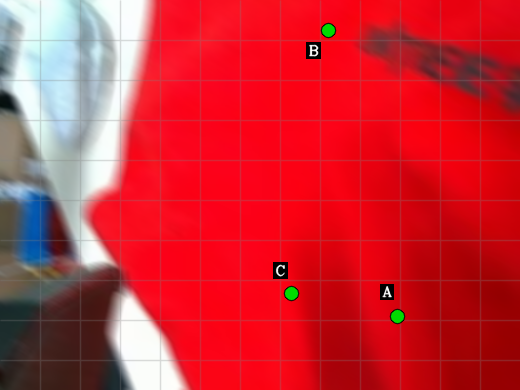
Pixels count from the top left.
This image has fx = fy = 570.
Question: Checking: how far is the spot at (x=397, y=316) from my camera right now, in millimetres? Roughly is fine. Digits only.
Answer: 96

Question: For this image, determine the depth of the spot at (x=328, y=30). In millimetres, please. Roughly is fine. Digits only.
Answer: 125

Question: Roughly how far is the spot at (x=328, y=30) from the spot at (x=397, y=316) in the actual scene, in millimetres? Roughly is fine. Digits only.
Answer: 64

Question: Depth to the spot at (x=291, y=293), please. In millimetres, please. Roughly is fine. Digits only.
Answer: 126

